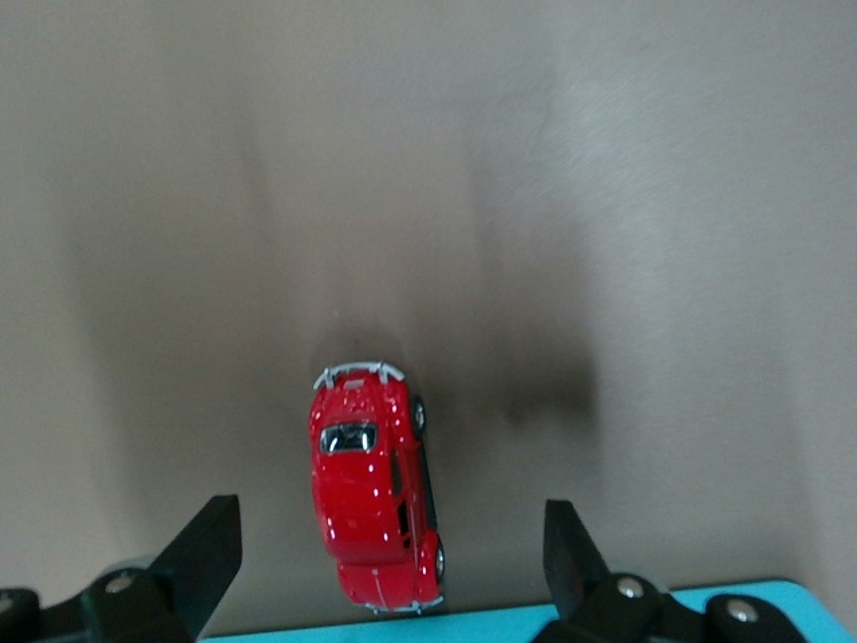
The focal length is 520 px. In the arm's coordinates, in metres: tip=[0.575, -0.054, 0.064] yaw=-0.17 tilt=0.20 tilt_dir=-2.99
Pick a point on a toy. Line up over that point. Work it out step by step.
Toy: at (372, 501)
Where the gripper would land: (435, 430)
Gap right in the picture: about -0.018 m
Gap up in the picture: about -0.015 m
Picture right, in the arm's axes = (cos(yaw), sin(yaw)) = (cos(-0.17), sin(-0.17)) = (0.986, -0.169)
Picture up, in the arm's axes = (-sin(yaw), cos(yaw)) = (0.169, 0.986)
Move = gap right * picture right + gap up * picture up = -0.018 * (0.986, -0.169) + (-0.015) * (0.169, 0.986) = (-0.020, -0.012) m
Goal = tip + move = (0.575, -0.054) + (-0.020, -0.012) = (0.555, -0.066) m
Length of the move = sqrt((-0.020)^2 + (-0.012)^2) = 0.023 m
Lined up to begin with (within 0.02 m)? 0.023 >= 0.02, so no
